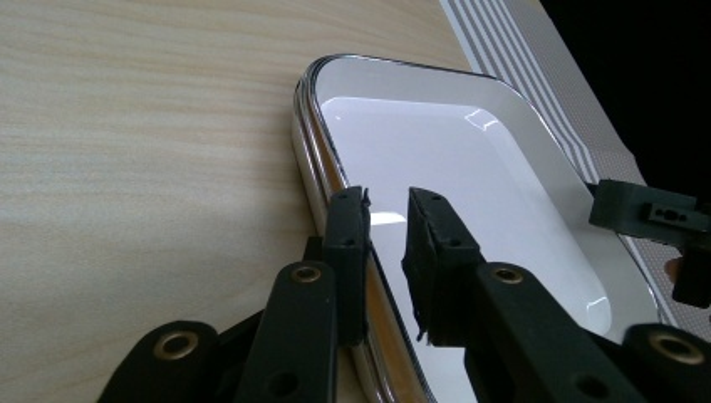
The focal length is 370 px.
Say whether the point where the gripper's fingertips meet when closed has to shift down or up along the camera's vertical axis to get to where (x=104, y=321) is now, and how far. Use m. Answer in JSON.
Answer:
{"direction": "down", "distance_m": 0.024}

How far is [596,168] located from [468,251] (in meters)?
0.359

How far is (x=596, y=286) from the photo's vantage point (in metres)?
0.192

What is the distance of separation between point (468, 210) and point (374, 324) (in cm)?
11.6

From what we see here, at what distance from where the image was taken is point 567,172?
20.3cm

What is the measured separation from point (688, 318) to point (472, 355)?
39.7 cm

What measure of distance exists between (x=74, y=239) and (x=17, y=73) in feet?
0.176

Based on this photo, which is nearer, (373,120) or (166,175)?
(166,175)

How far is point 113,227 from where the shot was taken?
10.4 cm

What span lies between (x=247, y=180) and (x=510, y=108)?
0.164 metres

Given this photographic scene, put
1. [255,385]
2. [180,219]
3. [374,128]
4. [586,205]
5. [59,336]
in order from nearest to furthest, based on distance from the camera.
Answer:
1. [255,385]
2. [59,336]
3. [180,219]
4. [374,128]
5. [586,205]

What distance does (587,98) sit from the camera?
0.457 m

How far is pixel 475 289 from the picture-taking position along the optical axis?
70 mm

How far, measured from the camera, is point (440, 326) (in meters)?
0.078

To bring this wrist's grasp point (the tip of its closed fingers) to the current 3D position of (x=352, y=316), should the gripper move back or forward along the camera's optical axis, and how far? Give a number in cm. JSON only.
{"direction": "back", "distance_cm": 3.6}

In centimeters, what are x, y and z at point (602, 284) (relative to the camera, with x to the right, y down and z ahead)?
(13.2, 4.4, 19.2)

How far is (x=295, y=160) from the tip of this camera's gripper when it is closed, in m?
0.057

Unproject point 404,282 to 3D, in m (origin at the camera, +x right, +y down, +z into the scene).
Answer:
(0.019, 0.032, 0.143)

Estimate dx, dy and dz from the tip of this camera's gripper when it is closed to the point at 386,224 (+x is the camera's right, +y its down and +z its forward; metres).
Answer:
(0.003, 0.002, 0.041)

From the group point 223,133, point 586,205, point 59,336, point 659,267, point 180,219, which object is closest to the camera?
point 59,336

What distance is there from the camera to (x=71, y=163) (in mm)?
104

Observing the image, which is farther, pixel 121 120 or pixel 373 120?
pixel 373 120

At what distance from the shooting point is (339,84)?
16.7 centimetres

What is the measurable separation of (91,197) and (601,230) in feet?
0.742

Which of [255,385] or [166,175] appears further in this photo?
[166,175]

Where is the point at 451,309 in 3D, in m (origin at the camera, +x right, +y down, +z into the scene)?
(0.020, 0.023, 0.076)

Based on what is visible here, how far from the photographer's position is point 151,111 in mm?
125
